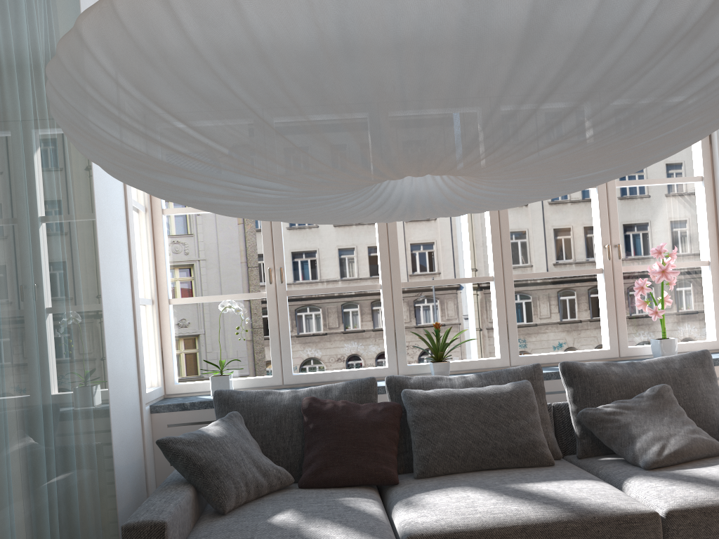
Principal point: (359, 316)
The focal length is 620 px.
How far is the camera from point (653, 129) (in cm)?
107

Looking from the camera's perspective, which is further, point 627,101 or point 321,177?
point 321,177

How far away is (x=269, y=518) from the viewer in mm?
2397

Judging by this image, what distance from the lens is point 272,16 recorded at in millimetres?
747

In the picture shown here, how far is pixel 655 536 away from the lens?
2.25 m

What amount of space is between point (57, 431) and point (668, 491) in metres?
2.28

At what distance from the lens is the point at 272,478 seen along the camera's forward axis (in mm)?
2736

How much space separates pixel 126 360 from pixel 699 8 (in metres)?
2.74

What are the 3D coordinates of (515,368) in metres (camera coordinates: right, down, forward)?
(0.81, 0.27, 3.23)

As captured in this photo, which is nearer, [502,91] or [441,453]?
[502,91]

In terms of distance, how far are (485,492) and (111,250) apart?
197cm

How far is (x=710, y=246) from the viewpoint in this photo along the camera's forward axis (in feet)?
12.7

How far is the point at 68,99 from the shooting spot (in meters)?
1.01

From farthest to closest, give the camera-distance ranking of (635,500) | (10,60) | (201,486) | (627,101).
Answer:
(201,486)
(635,500)
(10,60)
(627,101)

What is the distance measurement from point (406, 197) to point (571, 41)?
2.44 ft

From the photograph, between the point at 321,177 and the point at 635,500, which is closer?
the point at 321,177

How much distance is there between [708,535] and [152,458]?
2.57 meters

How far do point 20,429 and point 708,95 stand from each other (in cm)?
194

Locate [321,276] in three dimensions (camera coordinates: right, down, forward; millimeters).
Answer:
(-3689, -3791, 59861)

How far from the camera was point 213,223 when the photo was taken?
197ft

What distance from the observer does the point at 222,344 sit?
60.0m

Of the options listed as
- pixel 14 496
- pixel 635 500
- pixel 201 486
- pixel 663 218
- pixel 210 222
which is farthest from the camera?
pixel 210 222

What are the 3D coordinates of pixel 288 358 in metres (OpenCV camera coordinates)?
(-0.42, 0.25, 3.68)
